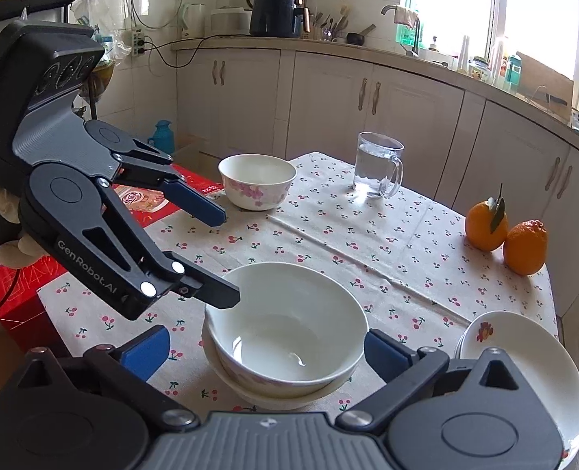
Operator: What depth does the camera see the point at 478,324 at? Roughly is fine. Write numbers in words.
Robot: twenty-four centimetres
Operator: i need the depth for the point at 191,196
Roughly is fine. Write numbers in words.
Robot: twenty-three centimetres
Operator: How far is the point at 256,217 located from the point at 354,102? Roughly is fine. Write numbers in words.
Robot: ninety-nine centimetres
